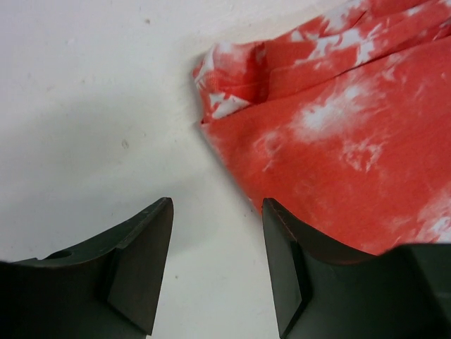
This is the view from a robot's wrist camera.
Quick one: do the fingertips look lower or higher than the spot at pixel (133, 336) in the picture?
higher

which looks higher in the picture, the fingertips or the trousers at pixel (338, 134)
the trousers at pixel (338, 134)

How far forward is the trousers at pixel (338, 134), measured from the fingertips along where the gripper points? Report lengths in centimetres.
around 7.5 cm

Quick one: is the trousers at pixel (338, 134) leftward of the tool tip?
no

